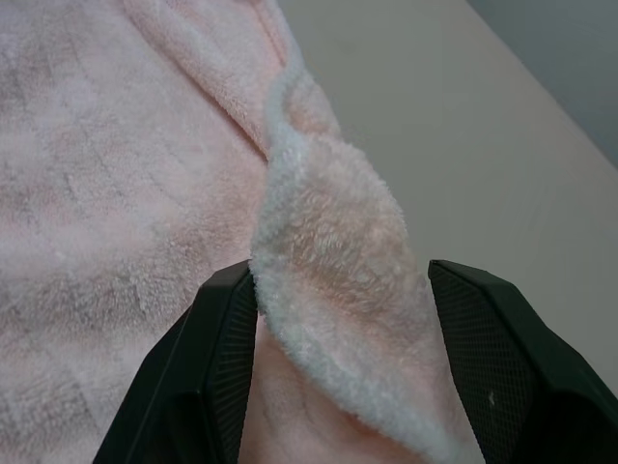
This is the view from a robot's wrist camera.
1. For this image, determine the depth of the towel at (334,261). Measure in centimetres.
8.8
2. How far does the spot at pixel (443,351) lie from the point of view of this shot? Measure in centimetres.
9.4
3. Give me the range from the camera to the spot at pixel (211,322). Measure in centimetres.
6.9
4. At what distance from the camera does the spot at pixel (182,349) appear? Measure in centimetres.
6.5
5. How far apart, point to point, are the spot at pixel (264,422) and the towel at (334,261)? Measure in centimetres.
4.1
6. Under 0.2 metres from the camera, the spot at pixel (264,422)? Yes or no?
Yes
